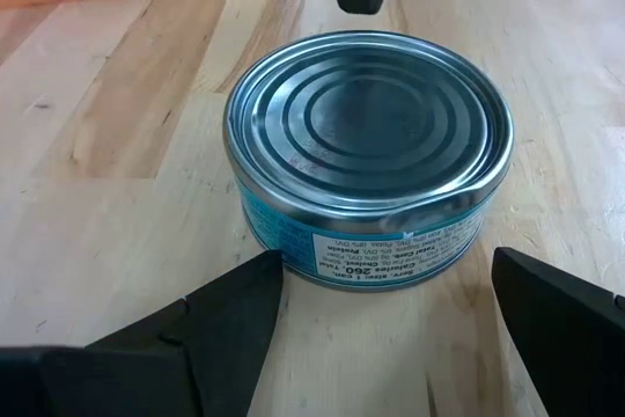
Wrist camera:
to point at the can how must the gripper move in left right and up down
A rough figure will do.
Left: 1 cm, then up: 4 cm
